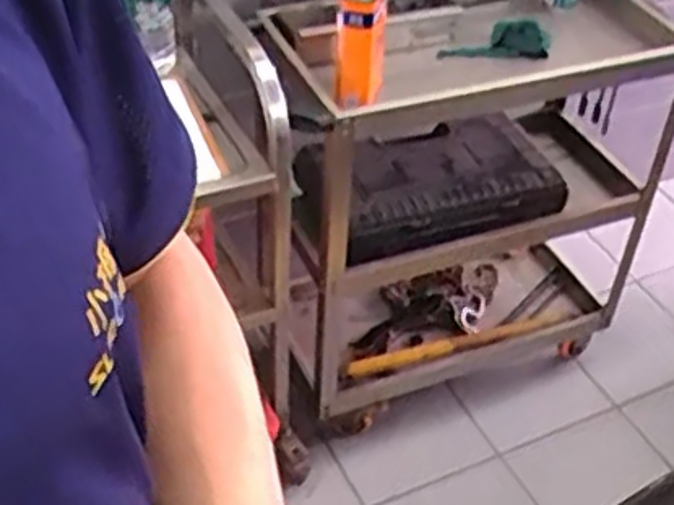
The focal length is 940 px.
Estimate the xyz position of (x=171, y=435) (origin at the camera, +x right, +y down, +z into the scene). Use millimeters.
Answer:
(-82, 91, 471)

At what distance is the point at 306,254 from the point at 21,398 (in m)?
1.355

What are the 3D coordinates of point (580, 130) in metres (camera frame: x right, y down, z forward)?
(0.522, -0.261, 2.003)

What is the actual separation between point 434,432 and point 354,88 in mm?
808

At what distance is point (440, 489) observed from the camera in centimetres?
184.6

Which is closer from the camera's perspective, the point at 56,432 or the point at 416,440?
the point at 56,432

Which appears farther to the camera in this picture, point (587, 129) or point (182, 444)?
point (587, 129)

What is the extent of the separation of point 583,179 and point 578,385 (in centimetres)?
47.4

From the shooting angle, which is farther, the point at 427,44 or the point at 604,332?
the point at 604,332

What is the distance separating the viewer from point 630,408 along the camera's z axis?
6.731ft

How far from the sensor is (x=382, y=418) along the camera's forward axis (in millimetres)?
1923

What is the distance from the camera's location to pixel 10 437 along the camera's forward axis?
28.6cm

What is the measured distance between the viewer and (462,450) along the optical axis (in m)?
1.920

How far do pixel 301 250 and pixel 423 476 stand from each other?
548 millimetres

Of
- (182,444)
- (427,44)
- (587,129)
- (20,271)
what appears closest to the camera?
(20,271)

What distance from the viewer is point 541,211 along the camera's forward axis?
5.797 ft

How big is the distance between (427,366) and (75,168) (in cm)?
169.5

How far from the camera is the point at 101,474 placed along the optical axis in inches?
13.98

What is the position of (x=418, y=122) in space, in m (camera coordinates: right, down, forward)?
(0.156, -0.249, 1.809)

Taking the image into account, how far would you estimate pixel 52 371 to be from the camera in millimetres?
299

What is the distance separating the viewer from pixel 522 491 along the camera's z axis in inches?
73.87

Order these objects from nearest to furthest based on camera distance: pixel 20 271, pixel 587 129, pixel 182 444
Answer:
1. pixel 20 271
2. pixel 182 444
3. pixel 587 129

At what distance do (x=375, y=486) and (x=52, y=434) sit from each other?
5.123ft
